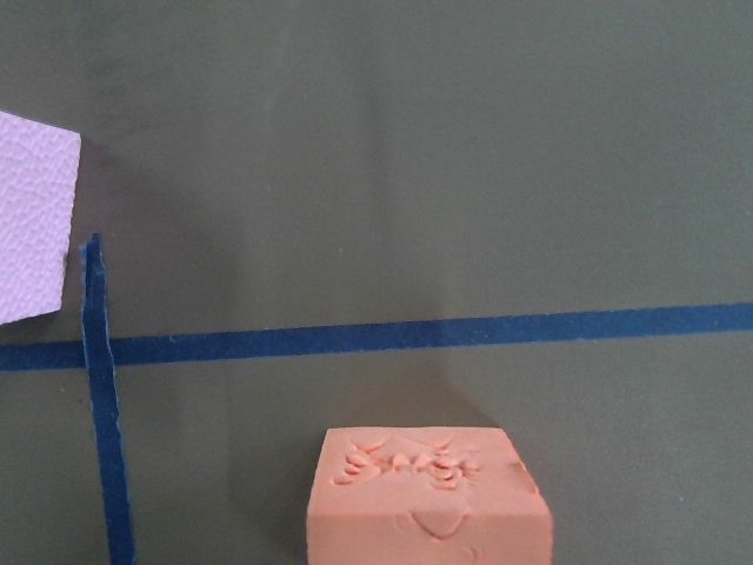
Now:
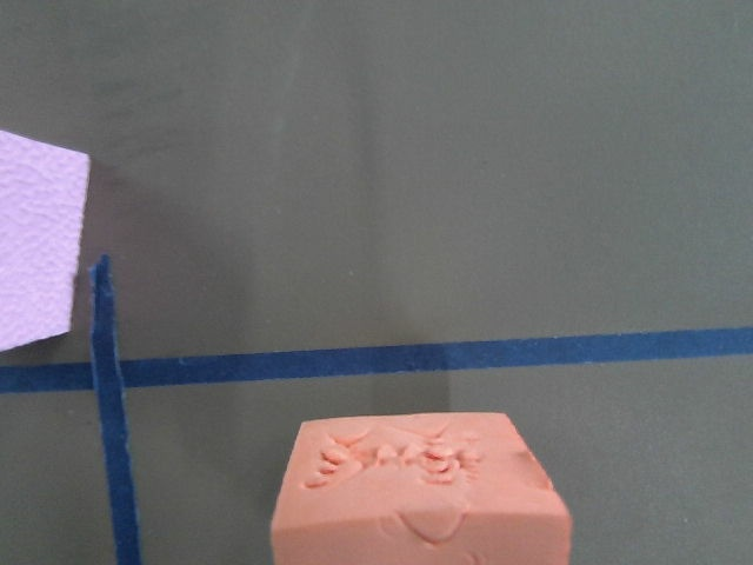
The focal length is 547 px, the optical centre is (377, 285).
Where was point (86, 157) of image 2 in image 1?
[77, 136]
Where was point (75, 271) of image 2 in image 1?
[66, 249]
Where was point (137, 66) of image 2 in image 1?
[127, 45]
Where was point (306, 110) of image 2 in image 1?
[295, 87]
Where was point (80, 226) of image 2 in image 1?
[71, 205]
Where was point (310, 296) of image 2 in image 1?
[299, 273]
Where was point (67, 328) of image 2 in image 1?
[58, 307]
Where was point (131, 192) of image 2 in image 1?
[121, 170]
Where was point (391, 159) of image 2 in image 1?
[379, 135]
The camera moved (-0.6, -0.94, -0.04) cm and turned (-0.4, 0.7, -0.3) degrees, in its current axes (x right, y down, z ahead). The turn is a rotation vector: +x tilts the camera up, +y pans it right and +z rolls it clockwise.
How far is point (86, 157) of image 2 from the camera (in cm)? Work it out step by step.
In image 1: (77, 136)
Lens distortion: small
Corrected for the turn = (77, 136) rotated by (0.4, -0.7, 0.3) degrees = (68, 129)
Shift in y = 129 - 157 = -28 px
Pixels from centre = 129 - 285 = -156 px
Depth = (focal length * move down - pixels from centre * move ahead) / shift = (547 * (-0.94) - (-156) * (-0.04)) / (-28) = (-514.18 - 6.24) / (-28) = -520.42 / (-28) = 18.6 cm
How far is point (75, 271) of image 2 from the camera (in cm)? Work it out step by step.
In image 1: (66, 249)
Lens distortion: small
Corrected for the turn = (66, 249) rotated by (0.4, -0.7, 0.3) degrees = (57, 243)
Shift in y = 243 - 271 = -28 px
Pixels from centre = 243 - 285 = -42 px
Depth = (focal length * move down - pixels from centre * move ahead) / shift = (547 * (-0.94) - (-42) * (-0.04)) / (-28) = (-514.18 - 1.68) / (-28) = -515.86 / (-28) = 18.4 cm
